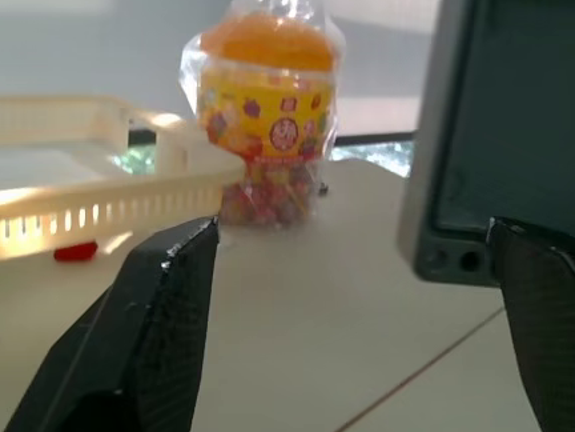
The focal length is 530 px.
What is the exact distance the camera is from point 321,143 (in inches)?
22.42

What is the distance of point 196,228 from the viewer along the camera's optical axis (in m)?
0.087

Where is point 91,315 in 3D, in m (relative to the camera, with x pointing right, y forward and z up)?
(-0.025, 0.067, -0.012)

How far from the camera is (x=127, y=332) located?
62 millimetres

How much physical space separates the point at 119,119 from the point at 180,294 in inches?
21.82

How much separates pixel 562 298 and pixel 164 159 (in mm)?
509

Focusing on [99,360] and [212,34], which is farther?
[212,34]

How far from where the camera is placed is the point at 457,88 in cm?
10.1

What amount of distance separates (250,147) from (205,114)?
0.064 metres

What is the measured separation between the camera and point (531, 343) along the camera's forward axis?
0.081 metres

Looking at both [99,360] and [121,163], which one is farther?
[121,163]

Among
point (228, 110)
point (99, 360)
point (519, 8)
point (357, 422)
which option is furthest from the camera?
point (228, 110)

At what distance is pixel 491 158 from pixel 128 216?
13.19 inches

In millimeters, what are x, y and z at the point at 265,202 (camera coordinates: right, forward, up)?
(-22, 555, 16)

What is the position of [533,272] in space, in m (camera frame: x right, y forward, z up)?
(0.038, 0.081, -0.009)

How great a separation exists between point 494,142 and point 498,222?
0.066ft

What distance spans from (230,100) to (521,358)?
0.471 metres

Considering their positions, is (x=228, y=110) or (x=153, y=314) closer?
(x=153, y=314)

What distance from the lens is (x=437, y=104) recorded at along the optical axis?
104 mm

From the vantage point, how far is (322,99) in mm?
546

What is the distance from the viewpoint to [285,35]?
1.739 ft

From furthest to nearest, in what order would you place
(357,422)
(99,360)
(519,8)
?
(357,422) > (519,8) > (99,360)

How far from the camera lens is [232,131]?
533 millimetres
